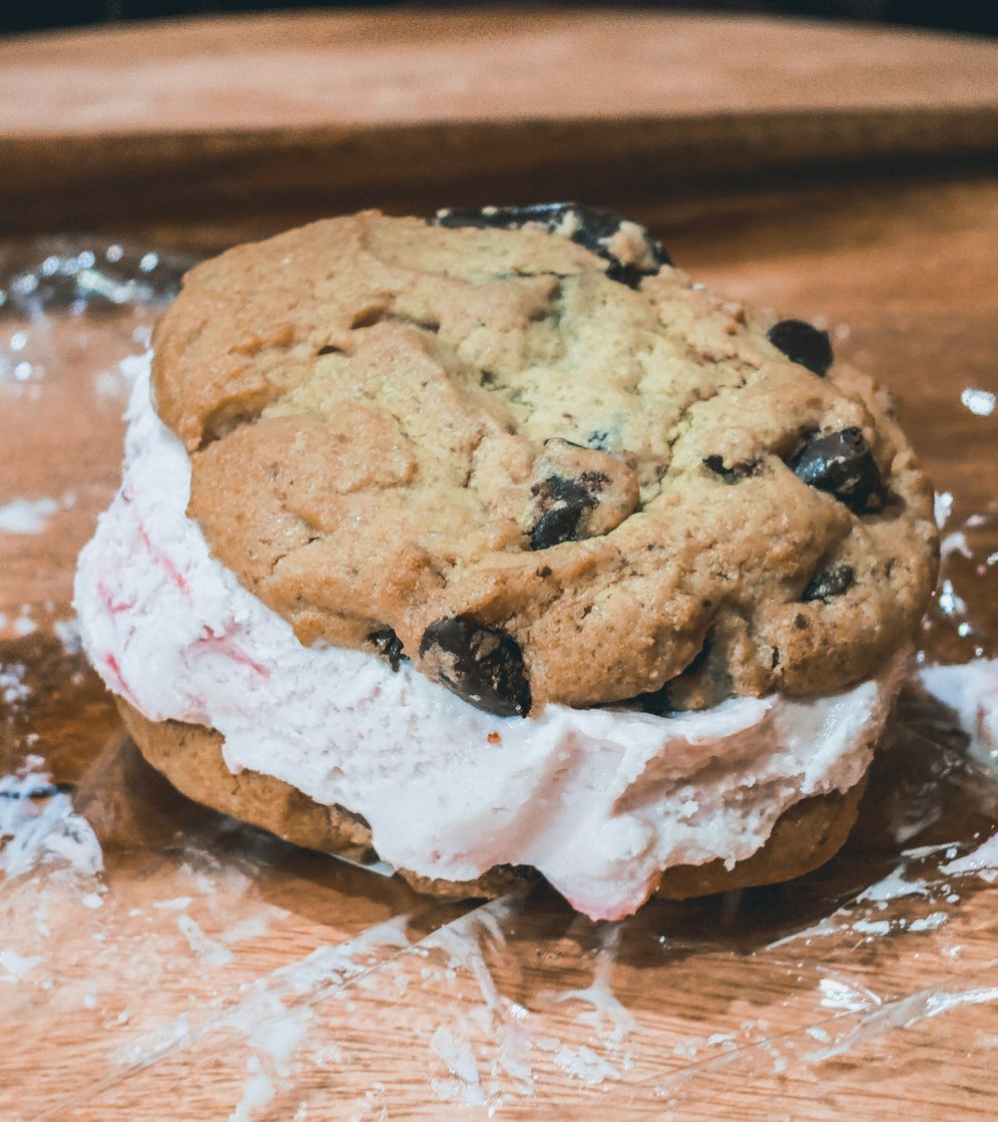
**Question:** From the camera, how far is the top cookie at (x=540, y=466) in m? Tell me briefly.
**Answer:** The top cookie at (x=540, y=466) lies at roughly 0.156 m from the camera.

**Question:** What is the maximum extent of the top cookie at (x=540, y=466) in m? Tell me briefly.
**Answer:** The estimate for the length of the top cookie at (x=540, y=466) is 0.074 m.

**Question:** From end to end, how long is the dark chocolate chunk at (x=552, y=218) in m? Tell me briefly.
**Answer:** In real life, the dark chocolate chunk at (x=552, y=218) is about 0.025 m long.

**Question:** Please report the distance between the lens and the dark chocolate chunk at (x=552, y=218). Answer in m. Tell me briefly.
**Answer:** The estimated depth of the dark chocolate chunk at (x=552, y=218) from the camera is 0.188 m.

